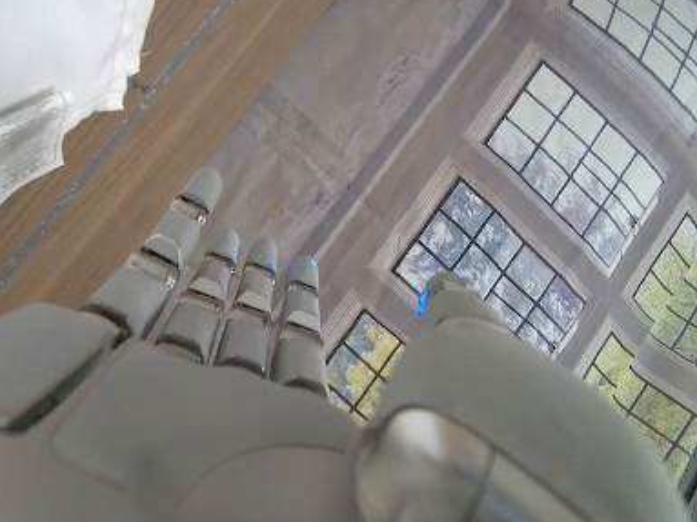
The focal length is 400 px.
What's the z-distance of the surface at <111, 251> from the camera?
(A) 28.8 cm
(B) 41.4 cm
B
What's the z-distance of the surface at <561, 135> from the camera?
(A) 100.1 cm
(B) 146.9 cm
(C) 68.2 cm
C
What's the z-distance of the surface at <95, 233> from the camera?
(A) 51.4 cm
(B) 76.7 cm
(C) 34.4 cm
C
